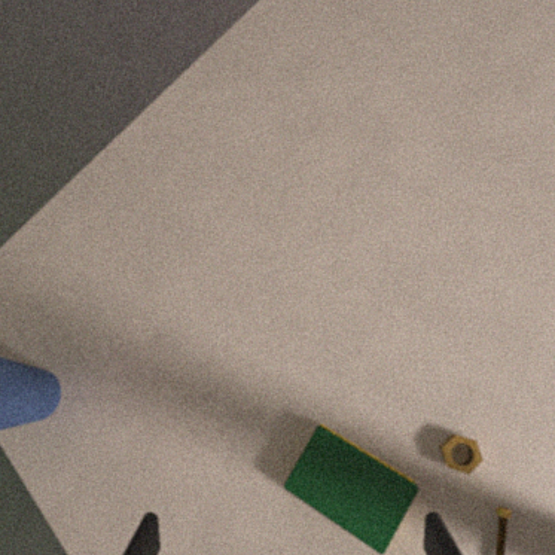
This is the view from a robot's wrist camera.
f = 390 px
Depth comparison between the bolt at (502, 536) and the surface at (350, 133): which is farther? Tell me briefly.
The farther one is the surface at (350, 133).

How far from the camera would you say the nut at (472, 459) is (mm)? No need to be exact. Tell me briefly.
Roughly 346 mm from the viewpoint.

What distance separates the sponge at (351, 488) from the camera (mm)? No need to be exact. Tell me briefly.
It's 347 mm away.

